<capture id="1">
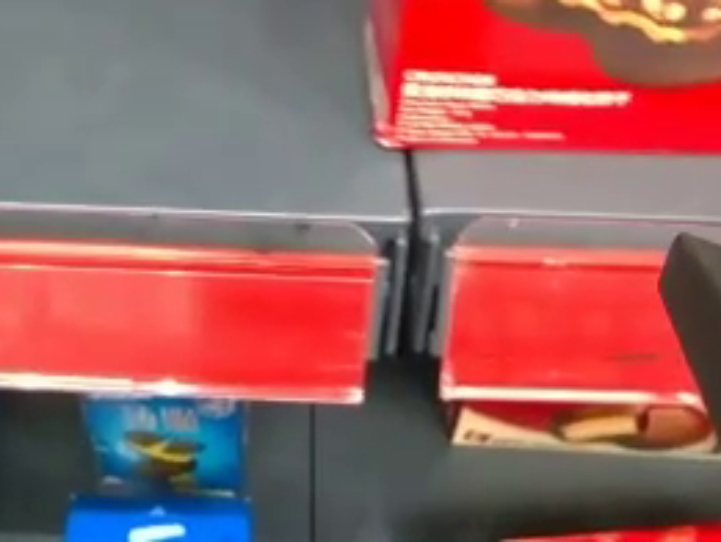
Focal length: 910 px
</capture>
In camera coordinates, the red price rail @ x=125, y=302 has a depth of 8.5 inches.
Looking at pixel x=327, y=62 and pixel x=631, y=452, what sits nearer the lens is pixel x=327, y=62.
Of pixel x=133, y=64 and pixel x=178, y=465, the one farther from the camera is pixel x=178, y=465.
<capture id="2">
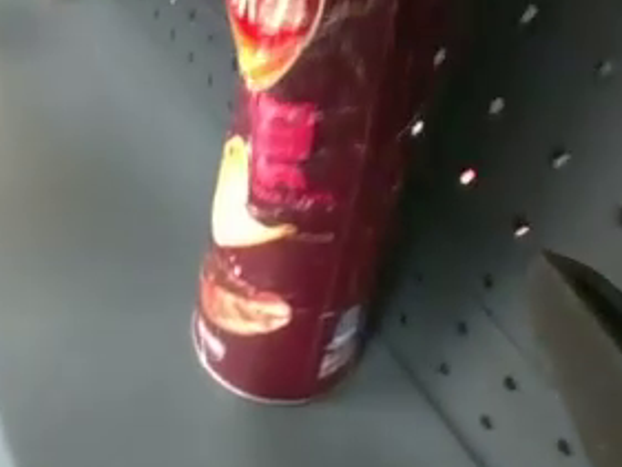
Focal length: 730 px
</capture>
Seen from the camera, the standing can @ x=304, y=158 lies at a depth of 8.0 inches.
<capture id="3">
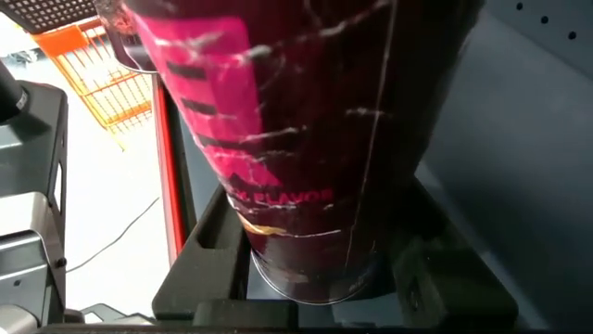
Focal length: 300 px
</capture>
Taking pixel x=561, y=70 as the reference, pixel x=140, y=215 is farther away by 36.3 inches.
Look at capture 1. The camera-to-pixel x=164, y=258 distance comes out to 8.3 inches.
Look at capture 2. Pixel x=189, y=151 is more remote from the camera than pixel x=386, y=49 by 7.6 inches.
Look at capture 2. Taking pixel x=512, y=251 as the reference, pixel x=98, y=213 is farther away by 4.1 inches.
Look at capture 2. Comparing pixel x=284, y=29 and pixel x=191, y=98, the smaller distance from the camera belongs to pixel x=284, y=29.
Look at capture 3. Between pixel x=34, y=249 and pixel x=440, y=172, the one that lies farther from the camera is pixel x=34, y=249.
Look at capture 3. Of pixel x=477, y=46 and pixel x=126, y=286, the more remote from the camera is pixel x=126, y=286.
